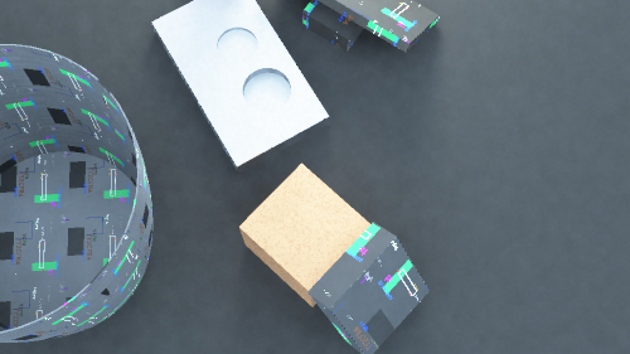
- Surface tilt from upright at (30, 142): 11 degrees
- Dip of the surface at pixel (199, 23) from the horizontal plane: 0 degrees
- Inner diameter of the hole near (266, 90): 43mm
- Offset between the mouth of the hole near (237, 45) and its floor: 4mm
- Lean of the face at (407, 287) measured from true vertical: 33 degrees
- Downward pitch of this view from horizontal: 72 degrees
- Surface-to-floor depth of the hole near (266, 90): 10mm
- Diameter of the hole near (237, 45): 37mm
